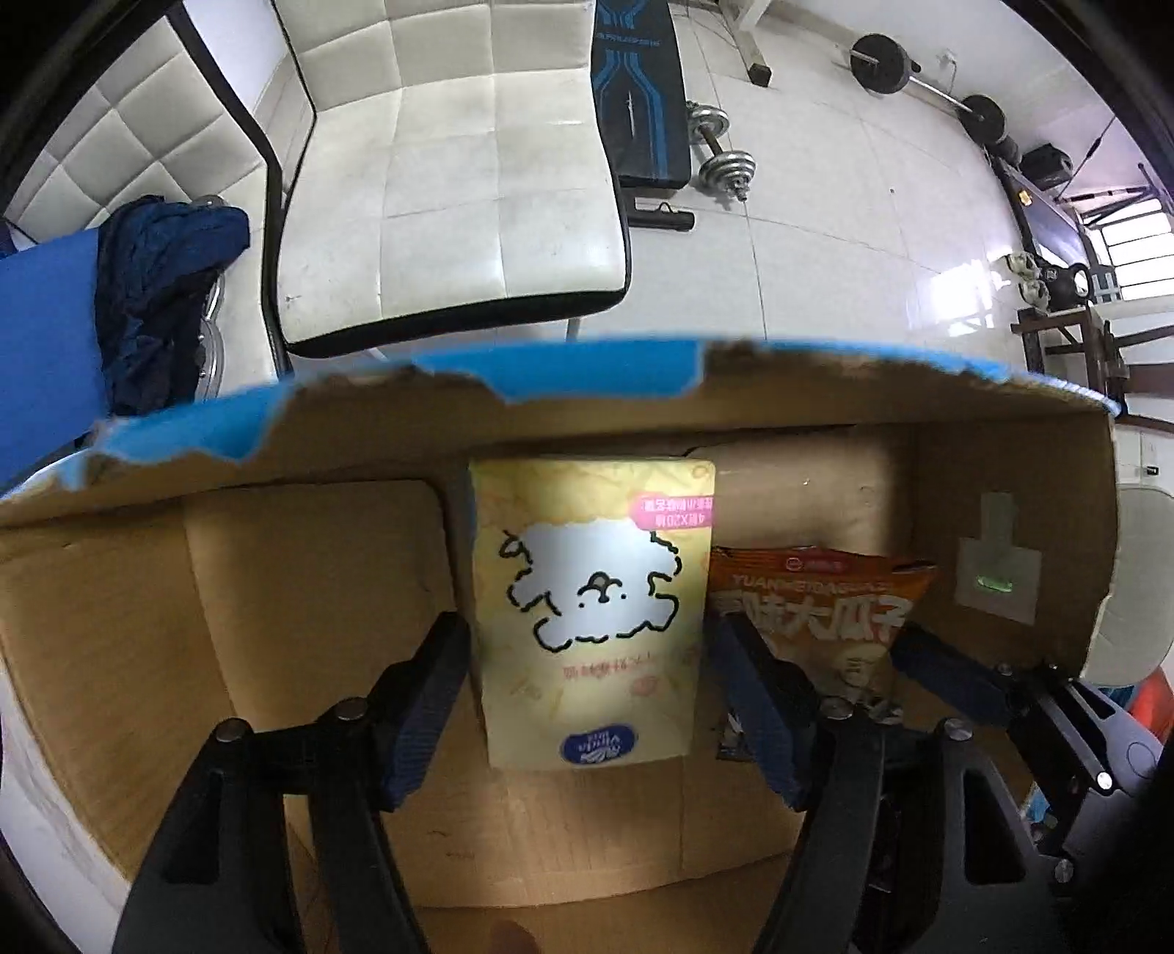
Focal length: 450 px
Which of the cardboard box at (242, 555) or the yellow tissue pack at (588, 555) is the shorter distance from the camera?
That's the yellow tissue pack.
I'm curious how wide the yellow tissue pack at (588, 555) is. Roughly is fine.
6 cm
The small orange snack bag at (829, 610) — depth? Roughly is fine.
The depth is 11 cm.
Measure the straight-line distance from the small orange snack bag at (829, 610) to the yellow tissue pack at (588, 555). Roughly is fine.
It's about 7 cm.
